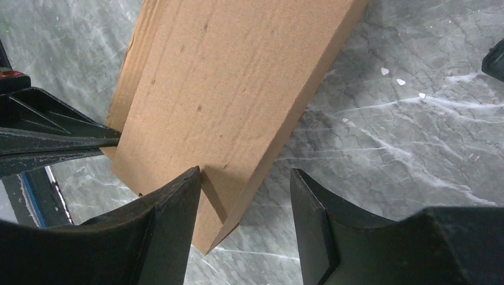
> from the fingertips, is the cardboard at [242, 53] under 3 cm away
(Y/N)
N
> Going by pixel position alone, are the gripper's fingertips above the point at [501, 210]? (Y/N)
Y
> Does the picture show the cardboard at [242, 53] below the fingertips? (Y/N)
N
